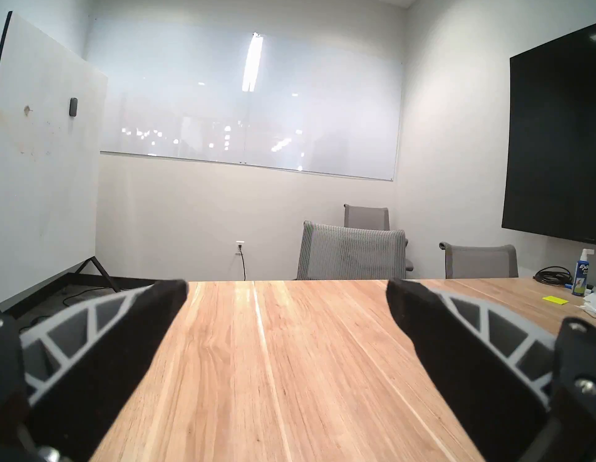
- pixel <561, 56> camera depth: 112 cm
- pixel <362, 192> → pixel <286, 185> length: 75 cm
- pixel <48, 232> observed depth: 167 cm
